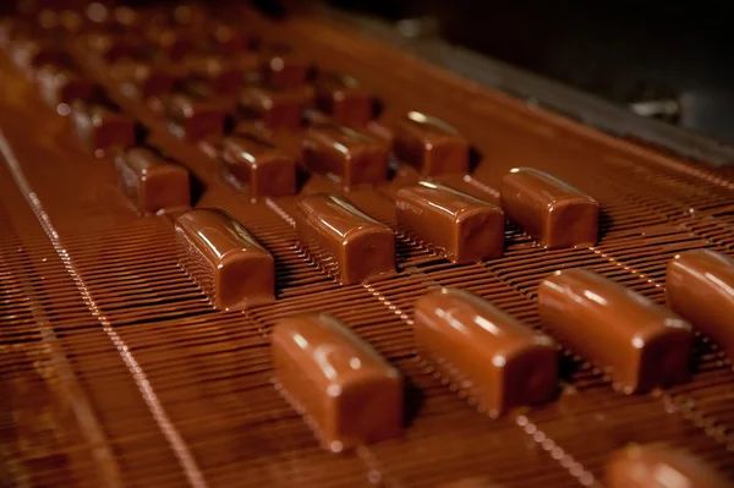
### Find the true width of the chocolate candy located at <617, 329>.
Somewhere near 1.6 cm.

